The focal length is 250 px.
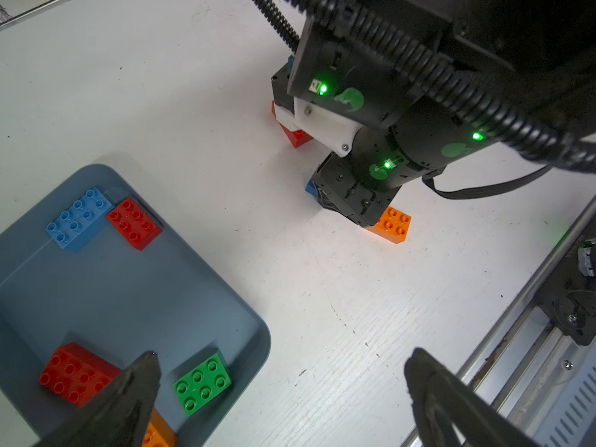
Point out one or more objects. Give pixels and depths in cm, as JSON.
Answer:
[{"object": "light-blue brick", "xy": [78, 218], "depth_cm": 26.4}, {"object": "tray", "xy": [117, 294], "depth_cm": 26.8}]

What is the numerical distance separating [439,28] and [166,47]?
39.8cm

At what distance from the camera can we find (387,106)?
125 mm

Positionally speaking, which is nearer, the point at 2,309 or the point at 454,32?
the point at 454,32

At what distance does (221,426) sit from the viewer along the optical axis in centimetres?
25.4

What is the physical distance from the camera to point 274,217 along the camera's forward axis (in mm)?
314

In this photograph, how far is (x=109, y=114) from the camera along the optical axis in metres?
0.32

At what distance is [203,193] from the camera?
309 millimetres

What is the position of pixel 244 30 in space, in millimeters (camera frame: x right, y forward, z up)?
(-83, 381, 279)

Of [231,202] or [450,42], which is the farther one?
[231,202]

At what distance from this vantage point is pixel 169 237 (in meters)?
0.29

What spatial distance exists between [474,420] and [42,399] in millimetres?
333

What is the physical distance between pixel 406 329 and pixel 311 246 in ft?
0.47

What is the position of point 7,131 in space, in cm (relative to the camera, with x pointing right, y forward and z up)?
(-36.8, 29.7, 10.9)

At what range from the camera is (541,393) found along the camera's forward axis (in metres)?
0.30

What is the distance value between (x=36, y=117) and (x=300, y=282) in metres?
0.39

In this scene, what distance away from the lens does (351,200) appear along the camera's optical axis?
21.7 centimetres
